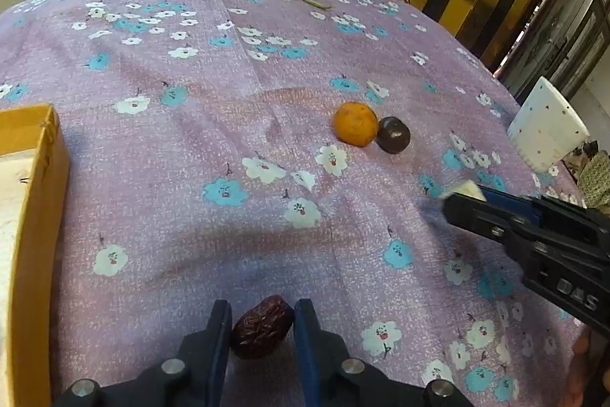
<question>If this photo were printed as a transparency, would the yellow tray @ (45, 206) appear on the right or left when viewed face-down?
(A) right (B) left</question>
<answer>A</answer>
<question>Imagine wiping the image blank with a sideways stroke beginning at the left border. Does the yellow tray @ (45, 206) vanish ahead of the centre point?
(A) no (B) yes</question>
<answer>B</answer>
